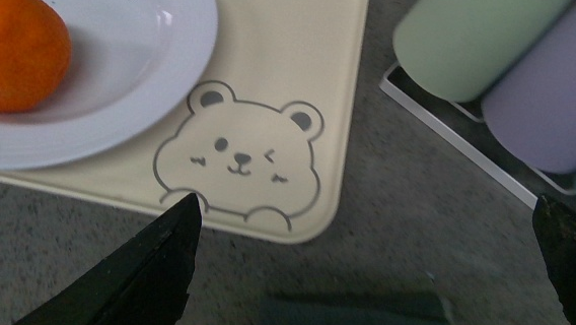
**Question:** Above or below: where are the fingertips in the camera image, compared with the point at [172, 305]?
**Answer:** Above

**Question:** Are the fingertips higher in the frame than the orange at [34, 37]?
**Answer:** No

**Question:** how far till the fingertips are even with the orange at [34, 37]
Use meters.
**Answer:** About 0.15 meters

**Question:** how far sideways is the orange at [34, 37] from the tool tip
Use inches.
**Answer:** 7 inches to the left

